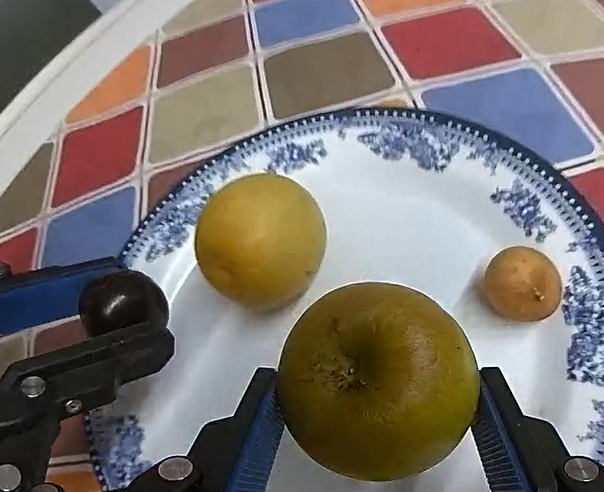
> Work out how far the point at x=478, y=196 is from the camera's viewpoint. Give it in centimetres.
18.1cm.
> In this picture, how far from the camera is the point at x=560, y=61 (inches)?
8.7in.
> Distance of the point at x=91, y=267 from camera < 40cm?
Yes.
